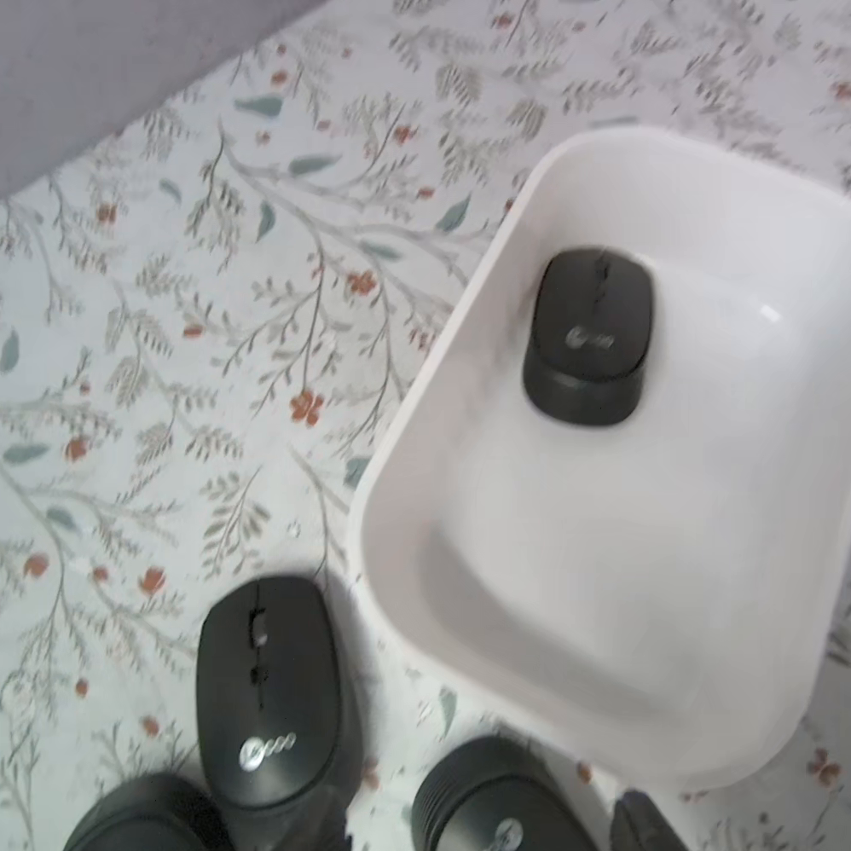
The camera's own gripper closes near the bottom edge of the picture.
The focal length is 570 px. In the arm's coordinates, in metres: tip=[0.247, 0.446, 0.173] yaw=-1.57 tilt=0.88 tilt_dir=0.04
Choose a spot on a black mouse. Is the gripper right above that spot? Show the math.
Black mouse: at (277, 719)
Going straight down, the gripper lands at: (497, 798)
Gap right in the image ≈ -0.083 m
Gap up in the image ≈ 0.025 m
Image right, in the arm's axes = (cos(yaw), sin(yaw)) = (cos(-1.57), sin(-1.57)) = (0.001, -1.000)
Image up, in the arm's axes = (-sin(yaw), cos(yaw)) = (1.000, 0.001)
Move = gap right * image right + gap up * image up = -0.083 * (0.001, -1.000) + 0.025 * (1.000, 0.001) = (0.025, 0.083) m
Target = tip + move = (0.247, 0.446) + (0.025, 0.083) = (0.272, 0.529) m
Length of the move = sqrt(0.025^2 + 0.083^2) = 0.087 m
Lined up (within 0.02 m)? 0.087 >= 0.02, so no
